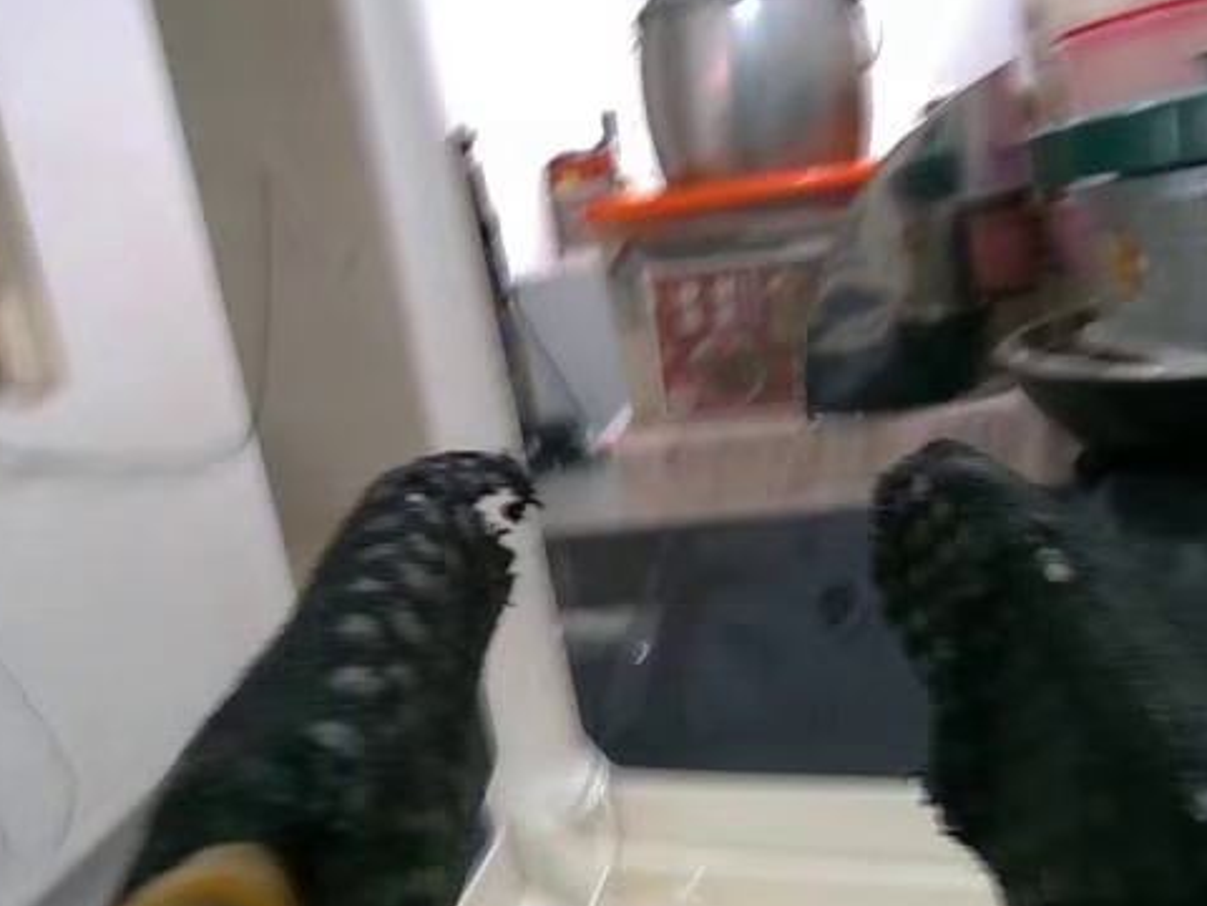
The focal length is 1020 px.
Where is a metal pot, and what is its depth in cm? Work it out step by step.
Pixel: (753, 56)
Opposite edges: (642, 84), (871, 55)
Size in the image = √((871 − 642)² + (84 − 55)²) = 231 px
True size ≈ 25.6 cm
Depth = focal length × true size ÷ size in the image = 1020 × 25.6 ÷ 231 = 113.0 cm
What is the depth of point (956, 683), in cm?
8.3
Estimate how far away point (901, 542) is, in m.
0.093
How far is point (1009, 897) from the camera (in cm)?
7.6
